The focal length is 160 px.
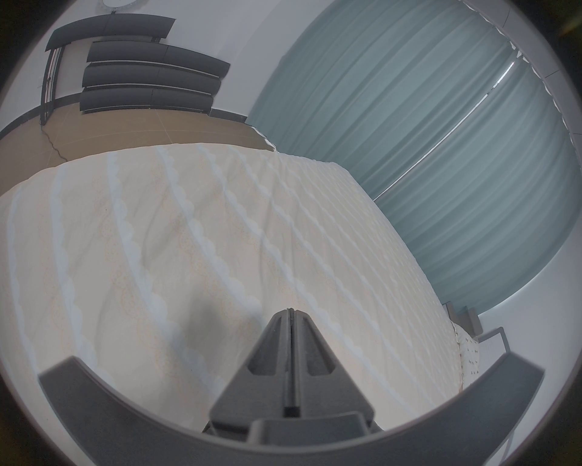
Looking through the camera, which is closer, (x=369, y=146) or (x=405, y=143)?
(x=405, y=143)

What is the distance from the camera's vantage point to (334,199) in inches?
19.51

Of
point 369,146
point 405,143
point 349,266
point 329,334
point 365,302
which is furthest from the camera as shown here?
point 369,146

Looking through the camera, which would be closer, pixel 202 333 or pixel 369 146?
pixel 202 333

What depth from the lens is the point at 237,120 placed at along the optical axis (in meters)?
1.615

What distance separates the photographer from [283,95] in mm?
1312

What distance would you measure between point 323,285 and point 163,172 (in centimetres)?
28.4

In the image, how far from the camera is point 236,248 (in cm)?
18.3

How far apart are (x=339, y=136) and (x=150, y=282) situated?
4.971ft

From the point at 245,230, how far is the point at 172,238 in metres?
0.091

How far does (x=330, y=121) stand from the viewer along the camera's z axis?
3.928ft

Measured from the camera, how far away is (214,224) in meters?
0.183

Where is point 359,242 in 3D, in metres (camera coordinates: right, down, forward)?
(0.194, 0.027, 0.415)

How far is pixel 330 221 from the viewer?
0.376 metres

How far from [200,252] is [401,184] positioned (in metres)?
1.383

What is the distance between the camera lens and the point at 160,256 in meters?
0.124

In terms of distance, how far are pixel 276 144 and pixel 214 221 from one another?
170.6 centimetres

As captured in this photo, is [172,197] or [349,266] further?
[349,266]

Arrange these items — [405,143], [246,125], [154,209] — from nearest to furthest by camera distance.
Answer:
[154,209] < [405,143] < [246,125]

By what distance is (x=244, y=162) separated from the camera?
29.6 cm

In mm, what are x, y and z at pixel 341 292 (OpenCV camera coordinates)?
(86, 101, 248)

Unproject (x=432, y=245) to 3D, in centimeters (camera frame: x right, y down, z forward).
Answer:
(119.8, 10.9, 103.4)

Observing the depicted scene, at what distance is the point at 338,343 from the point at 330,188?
0.473 meters
